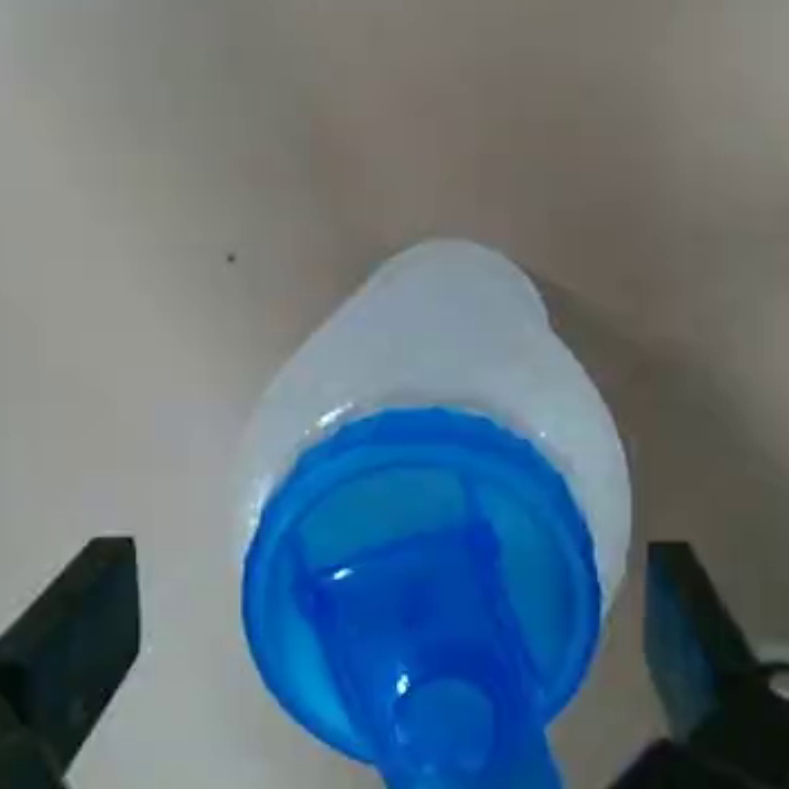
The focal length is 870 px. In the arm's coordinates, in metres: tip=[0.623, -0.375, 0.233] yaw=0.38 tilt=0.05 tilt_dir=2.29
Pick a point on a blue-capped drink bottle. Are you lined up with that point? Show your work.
Blue-capped drink bottle: pixel (437, 397)
Where the gripper would land: (397, 553)
Gap right in the image ≈ 0.008 m
Gap up in the image ≈ 0.027 m
Image right, in the arm's axes = (cos(yaw), sin(yaw)) = (cos(0.38), sin(0.38)) = (0.929, 0.371)
Image up, in the arm's axes = (-sin(yaw), cos(yaw)) = (-0.371, 0.929)
Move = gap right × image right + gap up × image up = 0.008 × (0.929, 0.371) + 0.027 × (-0.371, 0.929) = (-0.003, 0.028) m
Target = tip + move = (0.623, -0.375) + (-0.003, 0.028) = (0.620, -0.347) m
Length of the move = √((-0.003)² + 0.028²) = 0.028 m
Lined up (within 0.02 m)? 0.028 ≥ 0.02, so no
